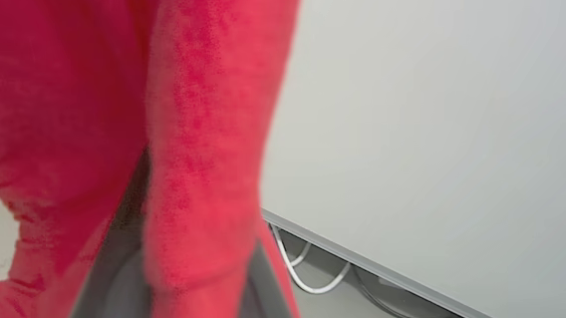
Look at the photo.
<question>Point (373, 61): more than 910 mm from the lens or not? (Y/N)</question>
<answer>N</answer>
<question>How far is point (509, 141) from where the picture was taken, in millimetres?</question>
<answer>It's 557 mm away.</answer>
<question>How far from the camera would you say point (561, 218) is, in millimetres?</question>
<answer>The depth is 580 mm.</answer>
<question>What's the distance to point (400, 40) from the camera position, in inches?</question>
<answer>Maybe 21.4 in.</answer>
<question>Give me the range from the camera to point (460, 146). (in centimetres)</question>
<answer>I'd say 57.8 cm.</answer>
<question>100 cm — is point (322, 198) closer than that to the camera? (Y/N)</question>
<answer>Y</answer>
